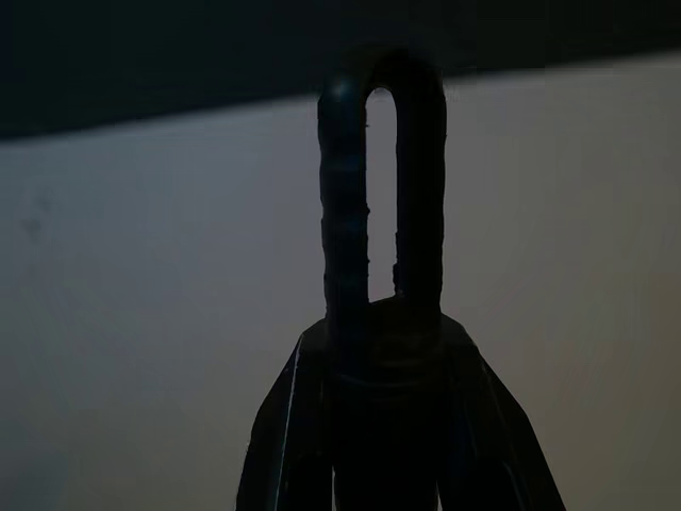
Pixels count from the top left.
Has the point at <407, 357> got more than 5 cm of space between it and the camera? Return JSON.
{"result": true}

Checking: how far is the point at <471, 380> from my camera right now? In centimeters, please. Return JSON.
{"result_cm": 7.1}

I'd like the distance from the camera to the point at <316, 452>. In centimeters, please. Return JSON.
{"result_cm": 6.2}

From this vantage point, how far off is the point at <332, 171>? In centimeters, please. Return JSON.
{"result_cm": 6.4}

